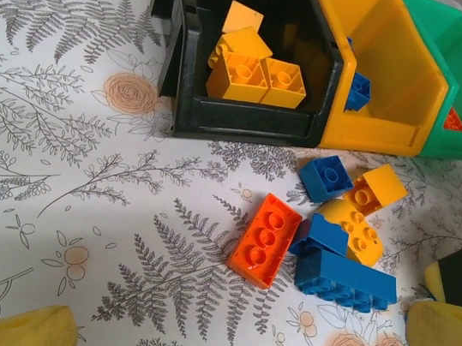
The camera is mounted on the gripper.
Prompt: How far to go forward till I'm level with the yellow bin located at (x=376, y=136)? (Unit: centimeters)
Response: ~21.6 centimeters.

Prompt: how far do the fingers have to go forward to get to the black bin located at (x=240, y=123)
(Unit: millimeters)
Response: ~166 millimeters.

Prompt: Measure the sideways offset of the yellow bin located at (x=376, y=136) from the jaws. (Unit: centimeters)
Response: Right: 12.2 centimeters.

